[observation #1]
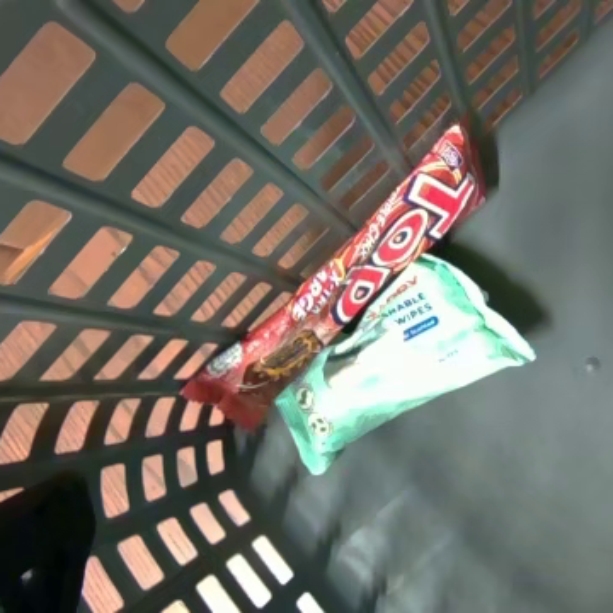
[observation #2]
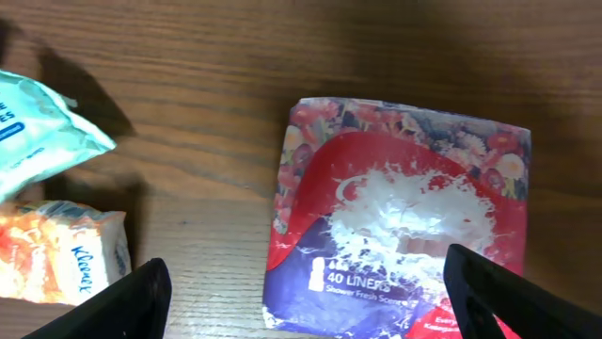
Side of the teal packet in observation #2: left.
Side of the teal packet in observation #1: right.
